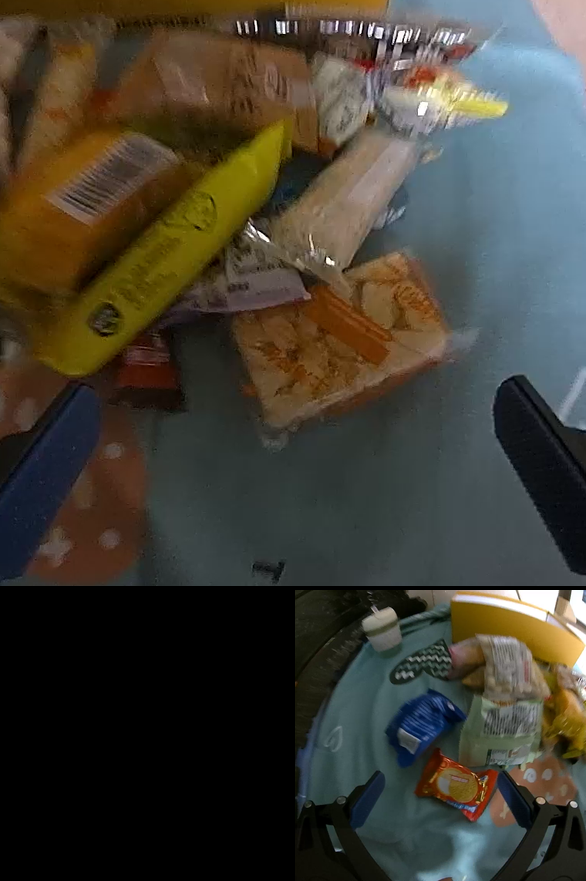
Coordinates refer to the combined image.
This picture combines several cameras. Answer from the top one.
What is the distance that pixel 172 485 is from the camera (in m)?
0.182

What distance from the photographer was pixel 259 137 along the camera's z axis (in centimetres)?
18.3

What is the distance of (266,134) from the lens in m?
0.185

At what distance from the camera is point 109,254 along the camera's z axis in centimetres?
16.4

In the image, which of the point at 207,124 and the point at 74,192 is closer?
the point at 74,192

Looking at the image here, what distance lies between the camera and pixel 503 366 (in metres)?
0.192

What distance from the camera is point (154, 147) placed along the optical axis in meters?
0.180

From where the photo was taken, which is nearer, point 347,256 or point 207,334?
point 347,256

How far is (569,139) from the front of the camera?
0.786 feet

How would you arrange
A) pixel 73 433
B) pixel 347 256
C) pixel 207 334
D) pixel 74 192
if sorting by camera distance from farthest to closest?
1. pixel 207 334
2. pixel 347 256
3. pixel 74 192
4. pixel 73 433

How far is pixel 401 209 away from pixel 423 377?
3.37 inches

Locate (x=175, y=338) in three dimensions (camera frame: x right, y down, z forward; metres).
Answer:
(-0.052, 0.020, 0.206)

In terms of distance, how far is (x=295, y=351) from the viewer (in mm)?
178

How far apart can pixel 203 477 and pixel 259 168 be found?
0.127 metres

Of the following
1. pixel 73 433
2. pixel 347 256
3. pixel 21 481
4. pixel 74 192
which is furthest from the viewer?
pixel 347 256

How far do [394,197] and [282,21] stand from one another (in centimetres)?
11.5

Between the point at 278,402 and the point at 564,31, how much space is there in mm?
663

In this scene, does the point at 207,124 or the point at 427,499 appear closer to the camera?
the point at 427,499

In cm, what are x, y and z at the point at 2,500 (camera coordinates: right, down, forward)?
(-5.0, 3.7, 6.6)

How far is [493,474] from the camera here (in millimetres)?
176

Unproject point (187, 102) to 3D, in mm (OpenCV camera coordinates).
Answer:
(-49, -87, 201)

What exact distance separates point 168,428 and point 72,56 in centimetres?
20.0

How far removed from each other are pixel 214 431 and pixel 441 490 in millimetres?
96
